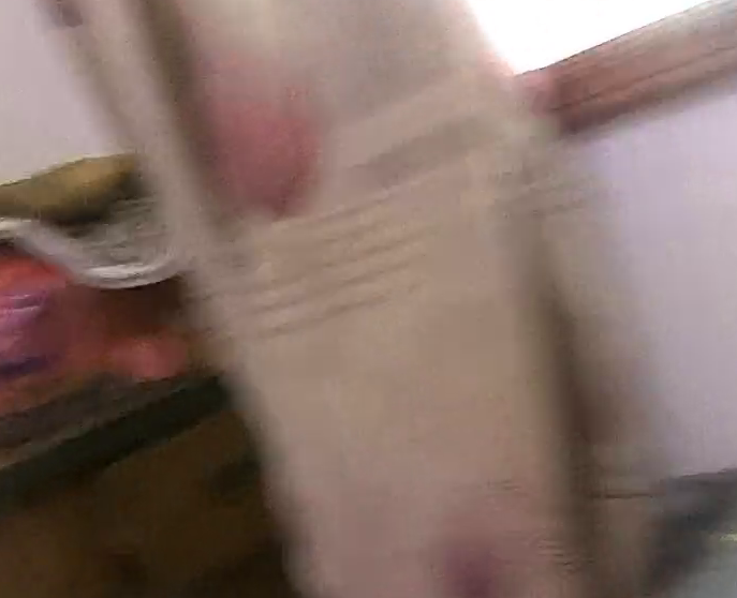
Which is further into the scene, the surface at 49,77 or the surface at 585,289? surface at 49,77
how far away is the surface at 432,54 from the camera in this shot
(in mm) 582
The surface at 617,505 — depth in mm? 577
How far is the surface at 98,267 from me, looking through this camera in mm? 844
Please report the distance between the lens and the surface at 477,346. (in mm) 582
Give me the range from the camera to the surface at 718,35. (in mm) 611
